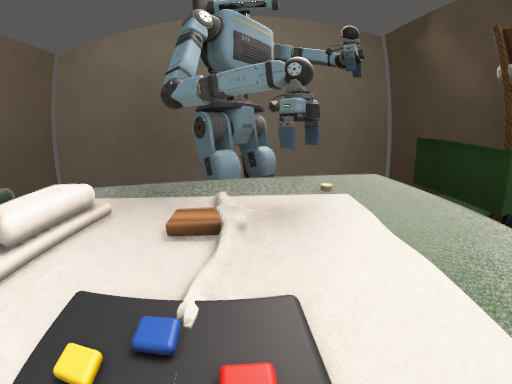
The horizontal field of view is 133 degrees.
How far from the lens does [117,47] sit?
1.891 m

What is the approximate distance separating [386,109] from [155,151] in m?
2.942

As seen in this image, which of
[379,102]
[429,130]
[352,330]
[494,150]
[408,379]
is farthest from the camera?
[379,102]

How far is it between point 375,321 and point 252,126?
41.23 inches

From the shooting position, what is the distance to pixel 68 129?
2059 millimetres

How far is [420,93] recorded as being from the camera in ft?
5.832

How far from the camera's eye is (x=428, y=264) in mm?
216

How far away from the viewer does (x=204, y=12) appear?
693 mm

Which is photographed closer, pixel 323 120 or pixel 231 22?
pixel 231 22

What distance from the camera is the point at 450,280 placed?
0.175m

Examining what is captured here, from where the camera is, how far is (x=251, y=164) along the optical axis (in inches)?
47.22

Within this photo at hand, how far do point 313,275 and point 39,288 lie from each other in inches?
13.66

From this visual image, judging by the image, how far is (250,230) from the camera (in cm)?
34.6

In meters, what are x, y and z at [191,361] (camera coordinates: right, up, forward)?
(-0.040, -0.106, 0.105)

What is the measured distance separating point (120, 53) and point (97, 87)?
0.500 metres

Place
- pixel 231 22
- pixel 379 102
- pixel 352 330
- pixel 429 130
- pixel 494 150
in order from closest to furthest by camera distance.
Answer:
pixel 352 330 → pixel 494 150 → pixel 231 22 → pixel 429 130 → pixel 379 102

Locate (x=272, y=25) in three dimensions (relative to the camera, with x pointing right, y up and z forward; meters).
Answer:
(0.191, 1.930, 2.039)

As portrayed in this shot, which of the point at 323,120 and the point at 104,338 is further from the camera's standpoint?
the point at 323,120

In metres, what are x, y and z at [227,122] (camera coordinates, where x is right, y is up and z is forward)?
(-0.134, 0.327, 0.995)

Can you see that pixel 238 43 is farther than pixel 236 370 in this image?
Yes

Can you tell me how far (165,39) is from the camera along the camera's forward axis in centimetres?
195.8

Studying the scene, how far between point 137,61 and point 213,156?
209.2 centimetres

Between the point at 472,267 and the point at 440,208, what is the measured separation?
0.904 ft
